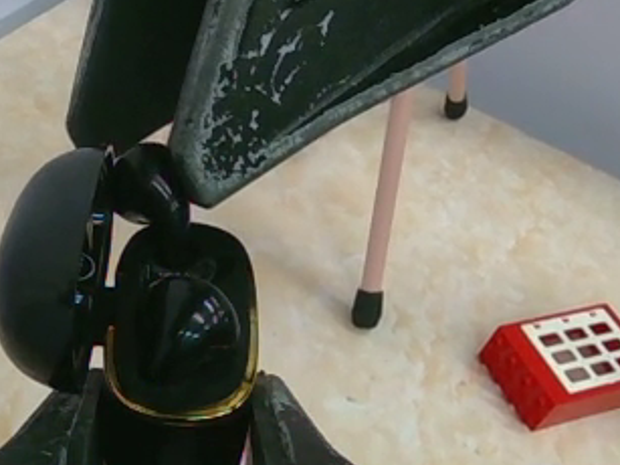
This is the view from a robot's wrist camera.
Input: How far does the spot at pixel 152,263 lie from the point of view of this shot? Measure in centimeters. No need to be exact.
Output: 13
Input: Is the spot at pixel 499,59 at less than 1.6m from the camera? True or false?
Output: True
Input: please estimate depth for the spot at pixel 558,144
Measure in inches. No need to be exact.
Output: 35
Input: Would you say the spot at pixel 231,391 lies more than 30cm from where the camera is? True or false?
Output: False
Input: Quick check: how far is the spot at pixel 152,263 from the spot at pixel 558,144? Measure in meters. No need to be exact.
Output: 0.81
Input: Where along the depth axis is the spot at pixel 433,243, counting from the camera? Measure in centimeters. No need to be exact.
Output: 69
